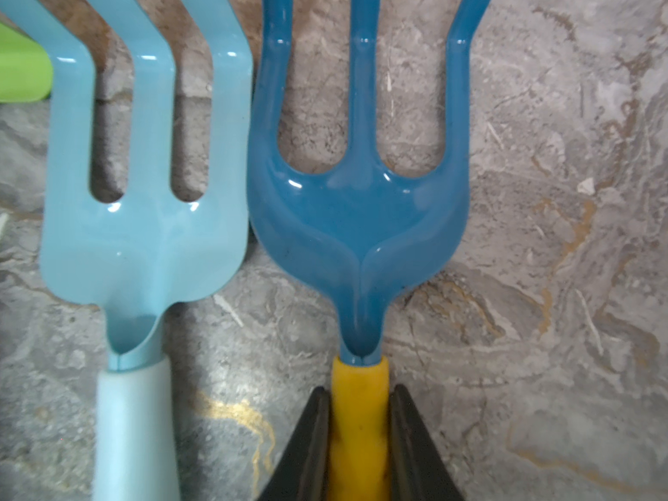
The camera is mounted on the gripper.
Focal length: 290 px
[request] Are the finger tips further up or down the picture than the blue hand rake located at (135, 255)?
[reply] Down
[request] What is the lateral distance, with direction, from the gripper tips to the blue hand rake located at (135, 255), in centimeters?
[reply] Left 7.6 centimeters
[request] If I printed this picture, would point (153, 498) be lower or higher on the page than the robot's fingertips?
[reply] Lower
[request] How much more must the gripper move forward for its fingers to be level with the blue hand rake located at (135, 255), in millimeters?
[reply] Approximately 20 millimeters
